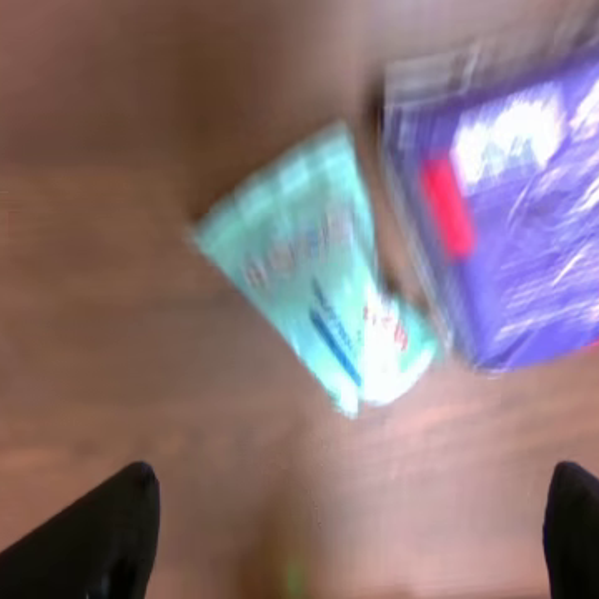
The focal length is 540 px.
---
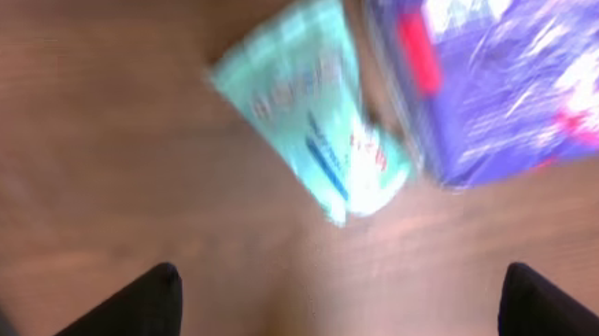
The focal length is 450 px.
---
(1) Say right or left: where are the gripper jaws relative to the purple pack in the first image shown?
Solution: Left
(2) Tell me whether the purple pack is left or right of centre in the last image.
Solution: Right
